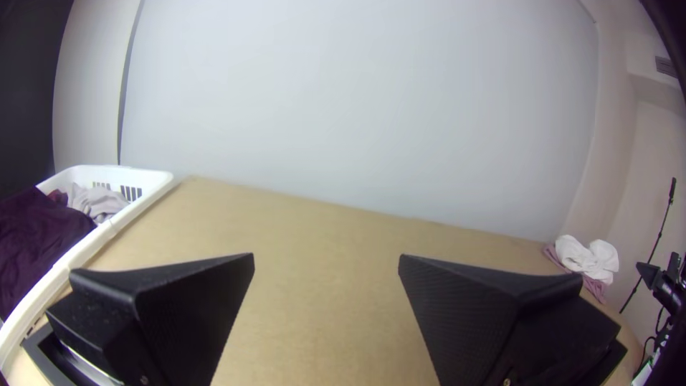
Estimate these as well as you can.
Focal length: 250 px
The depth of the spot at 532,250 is 60 cm.
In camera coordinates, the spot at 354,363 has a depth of 20 cm.
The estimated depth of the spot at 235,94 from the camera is 56 cm.
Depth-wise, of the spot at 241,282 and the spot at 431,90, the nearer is the spot at 241,282.
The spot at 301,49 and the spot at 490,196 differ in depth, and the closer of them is the spot at 301,49.
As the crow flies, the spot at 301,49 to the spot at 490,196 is 73 cm.
